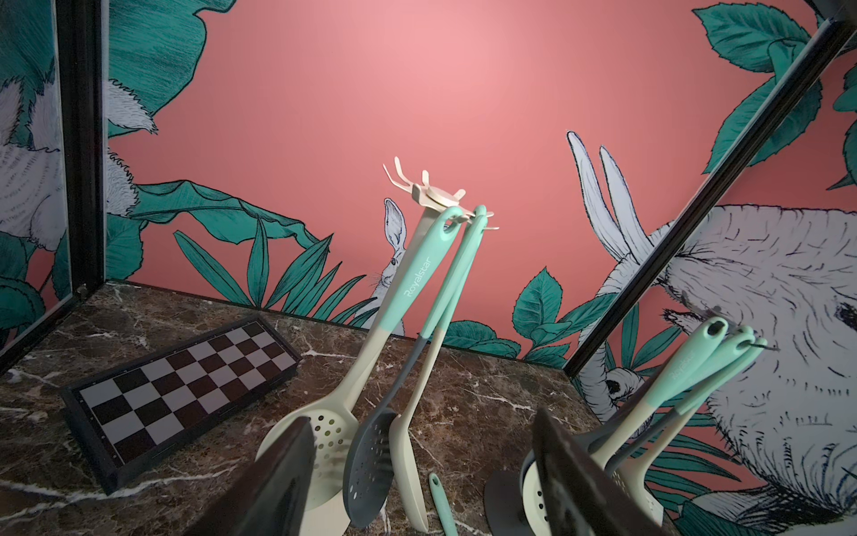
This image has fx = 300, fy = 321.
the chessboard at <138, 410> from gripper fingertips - 17.3 in
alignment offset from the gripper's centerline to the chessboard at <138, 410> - 13.2 in left, 8.7 in down
